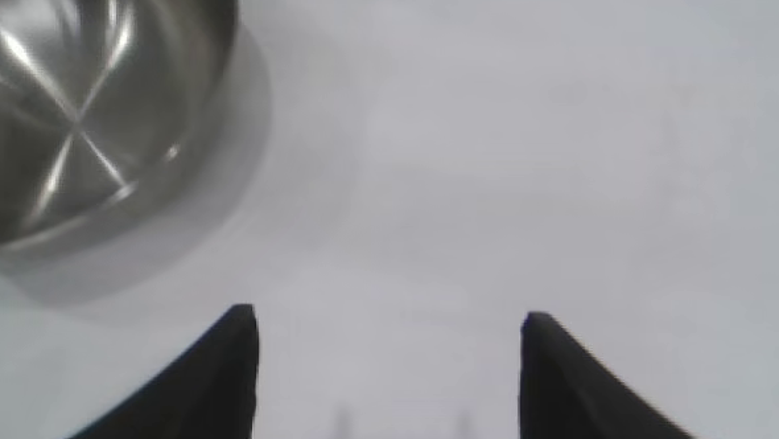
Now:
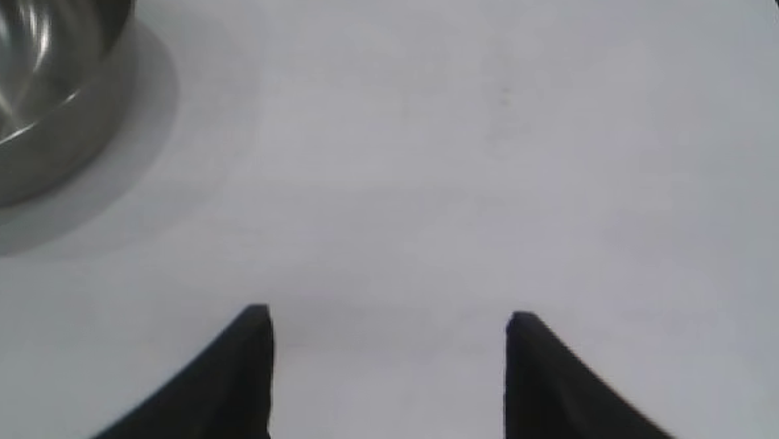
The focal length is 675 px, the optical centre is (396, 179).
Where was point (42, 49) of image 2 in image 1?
[123, 39]
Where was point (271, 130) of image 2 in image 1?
[372, 199]
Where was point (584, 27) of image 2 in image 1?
out of view
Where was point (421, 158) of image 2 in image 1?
[547, 274]
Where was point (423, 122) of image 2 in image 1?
[555, 223]
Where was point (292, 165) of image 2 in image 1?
[391, 254]
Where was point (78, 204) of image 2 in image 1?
[144, 258]
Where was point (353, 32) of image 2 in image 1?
[486, 76]
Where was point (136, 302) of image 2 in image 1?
hidden
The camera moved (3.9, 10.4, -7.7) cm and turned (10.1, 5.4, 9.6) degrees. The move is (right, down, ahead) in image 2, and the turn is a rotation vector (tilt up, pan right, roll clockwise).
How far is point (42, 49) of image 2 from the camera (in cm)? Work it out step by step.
Same point in image 1: (123, 39)
Lens distortion: small
With the camera's turn undone = (123, 39) rotated by (-10.1, -5.4, -9.6) degrees = (40, 210)
Shift in y = 210 − 49 = 161 px
Pixels from centre = 210 − 179 = 31 px
Depth = (focal length × move down − pixels from centre × move ahead) ÷ shift = (675 × 10.4 − 31 × (-7.7)) ÷ 161 = (7020 − (-238.7)) ÷ 161 = 7258.7 ÷ 161 = 45.1 cm
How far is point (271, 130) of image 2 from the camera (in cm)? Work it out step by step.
Same point in image 1: (372, 199)
Lens distortion: small
With the camera's turn undone = (372, 199) rotated by (-10.1, -5.4, -9.6) degrees = (321, 329)
Shift in y = 329 − 130 = 199 px
Pixels from centre = 329 − 179 = 150 px
Depth = (focal length × move down − pixels from centre × move ahead) ÷ shift = (675 × 10.4 − 150 × (-7.7)) ÷ 199 = (7020 − (-1155)) ÷ 199 = 8175 ÷ 199 = 41.1 cm
